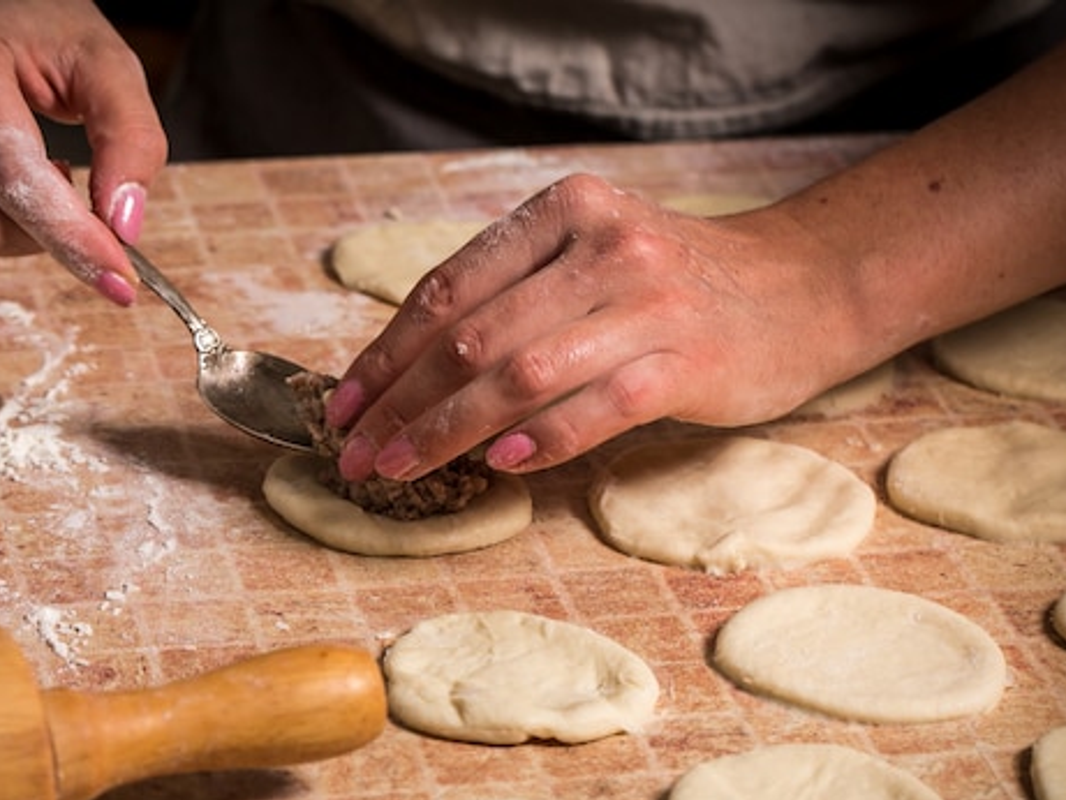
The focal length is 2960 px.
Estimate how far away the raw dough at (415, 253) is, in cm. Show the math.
Edge pixels: (329, 267), (486, 222)
Real size ≈ 5.8 cm
Apparent size = sqrt((486 - 329)^2 + (267 - 222)^2) = 163 px
Distance from the camera = focal length * real size / apparent size = 2960 * 5.8 / 163 = 105.3 cm
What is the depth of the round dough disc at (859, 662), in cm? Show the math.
Edge pixels: (717, 631), (1007, 679)
Real size ≈ 8.3 cm
Apparent size = sqrt((1007 - 717)^2 + (679 - 631)^2) = 294 px
Distance from the camera = focal length * real size / apparent size = 2960 * 8.3 / 294 = 83.6 cm
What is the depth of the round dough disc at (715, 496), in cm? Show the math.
Edge pixels: (589, 505), (877, 505)
Real size ≈ 8.8 cm
Apparent size = 877 - 589 = 288 px
Distance from the camera = focal length * real size / apparent size = 2960 * 8.8 / 288 = 90.4 cm
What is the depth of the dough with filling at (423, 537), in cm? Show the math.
Edge pixels: (261, 492), (533, 519)
Real size ≈ 8.2 cm
Apparent size = sqrt((533 - 261)^2 + (519 - 492)^2) = 273 px
Distance from the camera = focal length * real size / apparent size = 2960 * 8.2 / 273 = 88.9 cm
